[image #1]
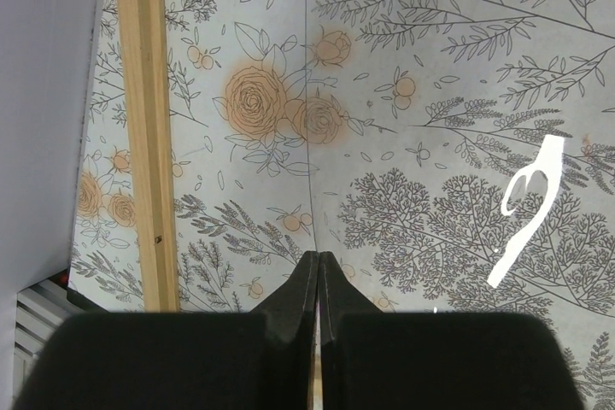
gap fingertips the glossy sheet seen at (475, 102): 4.4 inches
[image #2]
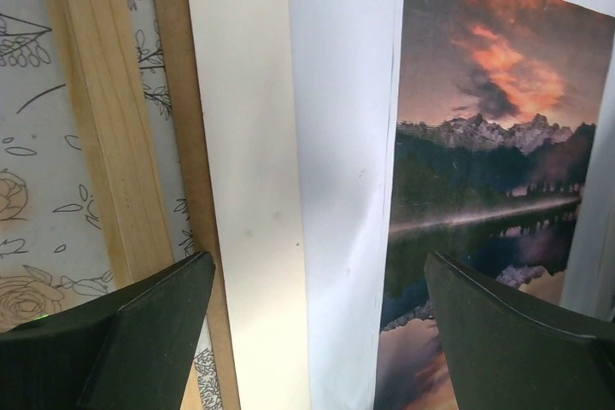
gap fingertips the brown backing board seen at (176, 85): 3.3 inches
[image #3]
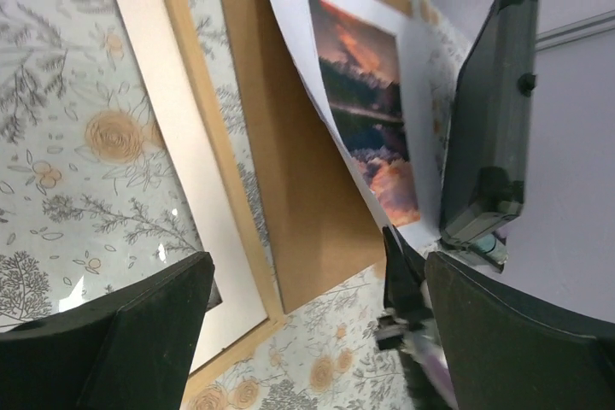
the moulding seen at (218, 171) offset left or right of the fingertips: 3.7 inches left
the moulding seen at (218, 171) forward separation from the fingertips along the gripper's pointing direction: 6.1 inches
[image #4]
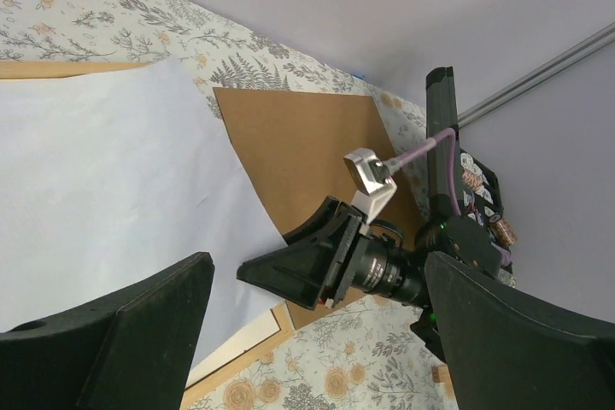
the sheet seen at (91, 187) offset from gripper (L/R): 10.3 inches left
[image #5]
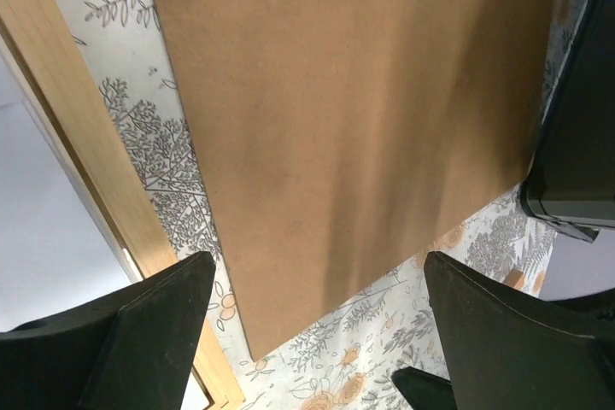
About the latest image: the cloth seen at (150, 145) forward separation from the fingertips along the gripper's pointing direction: 1.6 inches
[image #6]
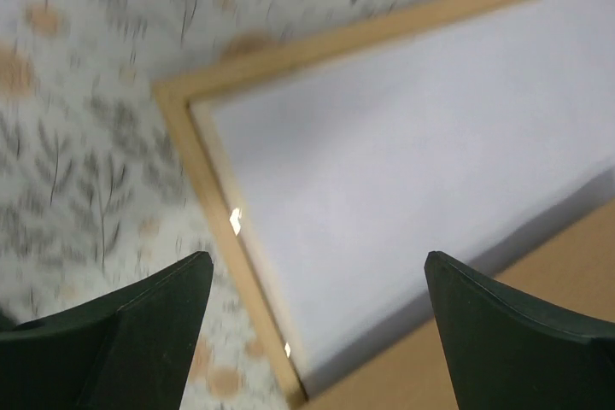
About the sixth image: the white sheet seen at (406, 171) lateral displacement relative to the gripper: 2.7 inches right
